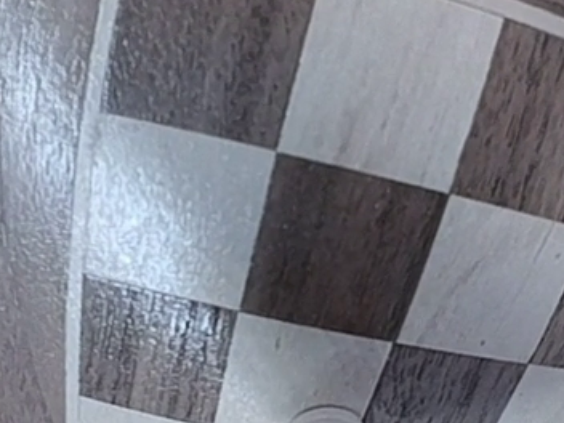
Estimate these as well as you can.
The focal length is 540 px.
> Guess how far the surface at (327, 316) is from the lens. Give it in cm. Tell me briefly.
9.7 cm or so.
> what's the real distance the surface at (540, 383) to the surface at (322, 189)
Give it in cm. Tell me briefly.
Looks like 6.4 cm.
> How far back from the lens is the surface at (540, 383)? Give it in cm. Tell me briefly.
10.2 cm from the camera.
> distance the surface at (177, 128) and the surface at (348, 298)
Give it in cm. Tell me briefly.
About 4.2 cm apart.
> Looking at this photo, what's the depth of the surface at (322, 189)? Give it in cm. Tell me briefly.
Somewhere near 8.8 cm.
> Tell me how far into the scene the surface at (177, 128) sits, measured from the camera. Give it in cm. Tell me briefly.
8.6 cm from the camera.
